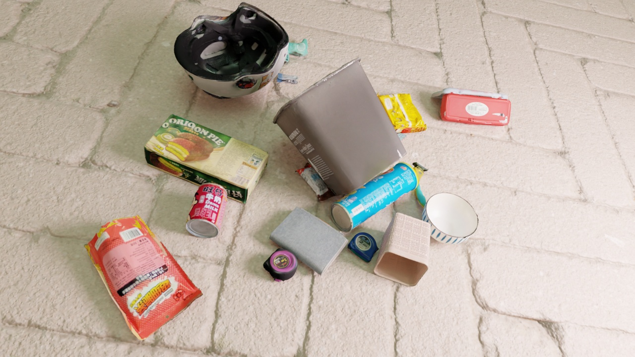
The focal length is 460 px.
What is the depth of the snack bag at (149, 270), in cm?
80.7
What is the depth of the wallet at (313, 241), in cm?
92.0
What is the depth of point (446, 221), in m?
0.96
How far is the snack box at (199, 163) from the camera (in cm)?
98.4
